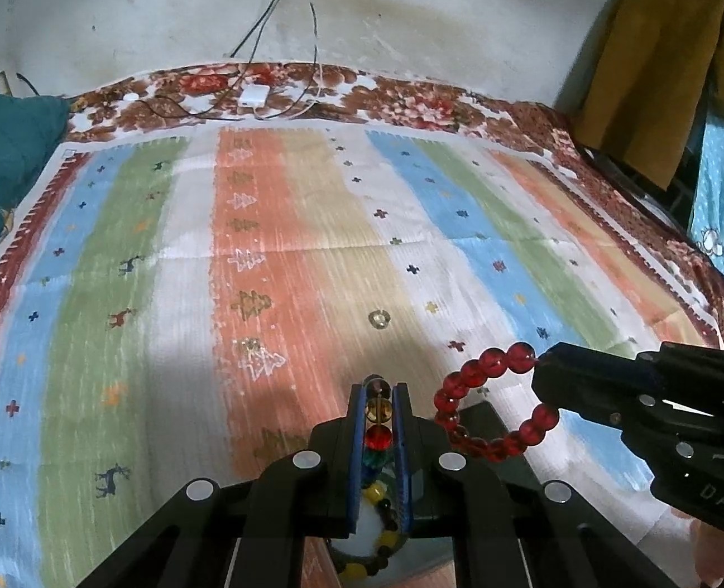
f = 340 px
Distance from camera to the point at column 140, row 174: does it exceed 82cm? no
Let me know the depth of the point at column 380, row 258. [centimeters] The depth is 41.7cm.
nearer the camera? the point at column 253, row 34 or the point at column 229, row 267 The nearer one is the point at column 229, row 267.
